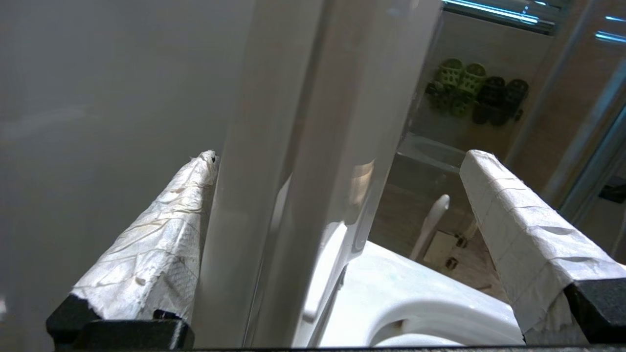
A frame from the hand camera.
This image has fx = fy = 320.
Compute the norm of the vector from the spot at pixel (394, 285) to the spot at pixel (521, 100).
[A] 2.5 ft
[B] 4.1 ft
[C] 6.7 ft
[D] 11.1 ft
[B] 4.1 ft
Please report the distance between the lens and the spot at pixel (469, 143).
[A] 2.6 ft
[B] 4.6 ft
[B] 4.6 ft
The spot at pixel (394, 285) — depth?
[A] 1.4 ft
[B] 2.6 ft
[A] 1.4 ft
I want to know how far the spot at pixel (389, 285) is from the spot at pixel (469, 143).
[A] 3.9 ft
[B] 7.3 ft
[A] 3.9 ft
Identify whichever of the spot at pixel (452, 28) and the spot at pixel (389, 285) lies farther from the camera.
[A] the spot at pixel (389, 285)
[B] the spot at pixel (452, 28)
[B] the spot at pixel (452, 28)
